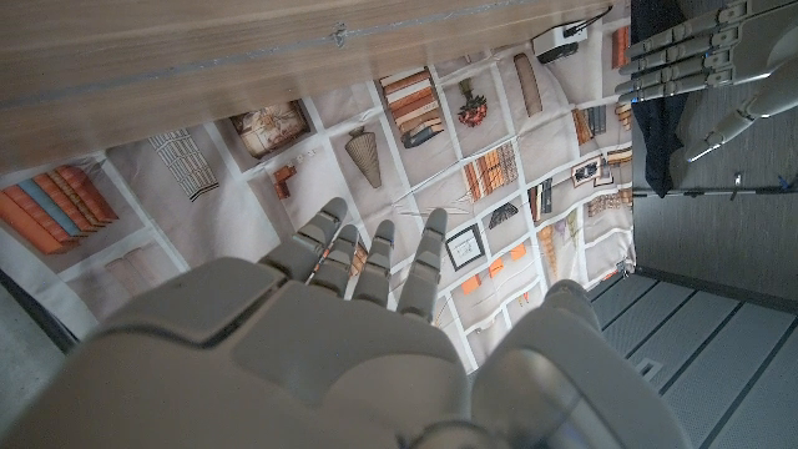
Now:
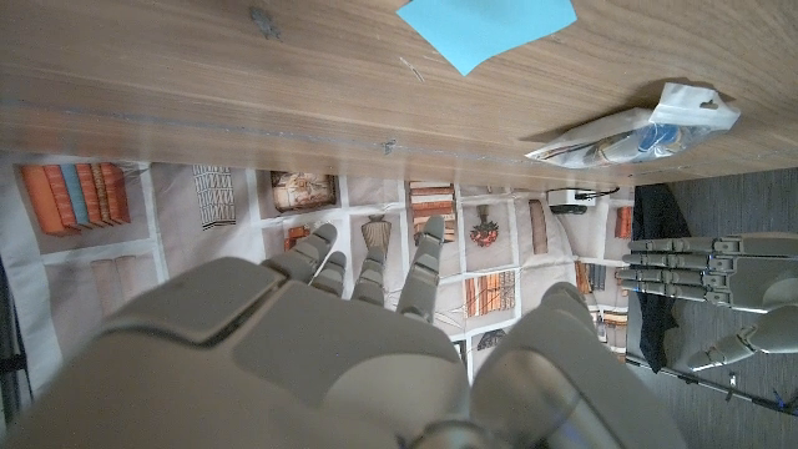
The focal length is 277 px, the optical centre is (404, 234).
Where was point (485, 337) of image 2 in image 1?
[495, 215]
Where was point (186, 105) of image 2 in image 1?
[92, 57]
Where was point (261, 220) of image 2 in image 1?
[242, 173]
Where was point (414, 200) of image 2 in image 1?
[390, 99]
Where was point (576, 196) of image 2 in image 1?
[565, 33]
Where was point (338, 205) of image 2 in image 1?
[313, 131]
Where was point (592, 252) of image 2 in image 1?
[590, 94]
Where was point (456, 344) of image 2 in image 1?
[469, 230]
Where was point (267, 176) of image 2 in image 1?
[229, 124]
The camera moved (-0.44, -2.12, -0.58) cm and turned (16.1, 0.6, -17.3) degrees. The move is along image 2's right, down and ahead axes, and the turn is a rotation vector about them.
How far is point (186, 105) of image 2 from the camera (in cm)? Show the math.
In image 1: (92, 57)
Lens distortion: small, but non-square pixels can throw off triangulation
Estimated depth: about 27.5 cm
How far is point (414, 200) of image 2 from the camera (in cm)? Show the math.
In image 1: (390, 99)
Lens distortion: small, but non-square pixels can throw off triangulation
Estimated depth: about 72.6 cm
